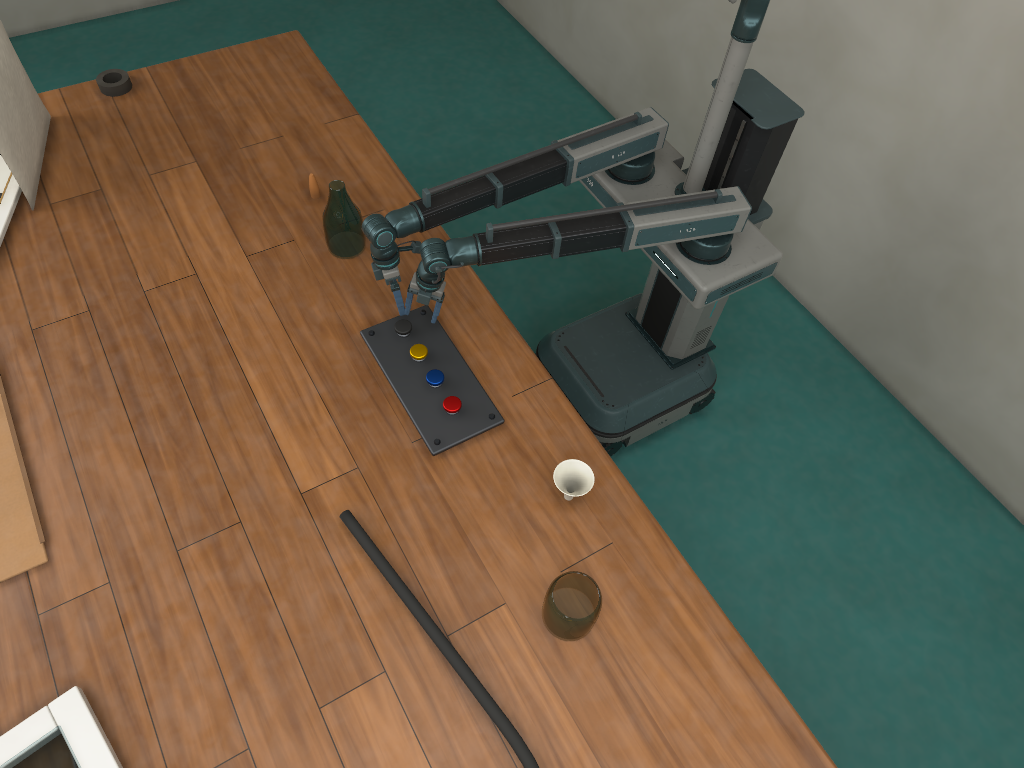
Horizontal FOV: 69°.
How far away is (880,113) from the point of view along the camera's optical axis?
250.0cm

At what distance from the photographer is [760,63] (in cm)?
285.7

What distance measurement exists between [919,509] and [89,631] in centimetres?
257.3

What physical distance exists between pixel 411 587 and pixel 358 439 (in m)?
0.389

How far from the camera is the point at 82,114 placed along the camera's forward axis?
2385 mm

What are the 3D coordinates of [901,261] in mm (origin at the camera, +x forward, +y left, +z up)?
(2658, -1383, 435)

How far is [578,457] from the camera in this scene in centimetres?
180.1

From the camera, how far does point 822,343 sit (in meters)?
3.061

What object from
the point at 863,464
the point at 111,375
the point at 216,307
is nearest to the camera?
the point at 111,375

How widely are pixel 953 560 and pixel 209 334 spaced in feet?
8.153

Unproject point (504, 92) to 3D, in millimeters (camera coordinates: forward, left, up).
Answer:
(3869, 39, 1507)

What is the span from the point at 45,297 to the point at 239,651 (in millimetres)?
1124

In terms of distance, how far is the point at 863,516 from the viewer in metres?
2.631

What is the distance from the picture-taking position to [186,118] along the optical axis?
7.895ft

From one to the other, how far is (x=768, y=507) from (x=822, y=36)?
163.9cm

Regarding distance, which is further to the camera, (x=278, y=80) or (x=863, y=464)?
(x=863, y=464)

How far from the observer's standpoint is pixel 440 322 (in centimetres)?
200.5

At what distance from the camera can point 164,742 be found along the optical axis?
55.27 inches

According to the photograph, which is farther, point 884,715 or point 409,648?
point 884,715

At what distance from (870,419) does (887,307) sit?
1.406 feet

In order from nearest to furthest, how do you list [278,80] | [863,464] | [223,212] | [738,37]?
1. [738,37]
2. [223,212]
3. [278,80]
4. [863,464]

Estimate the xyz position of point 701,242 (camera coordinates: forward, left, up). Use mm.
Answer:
(1906, -483, 360)

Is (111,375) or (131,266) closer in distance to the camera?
(111,375)
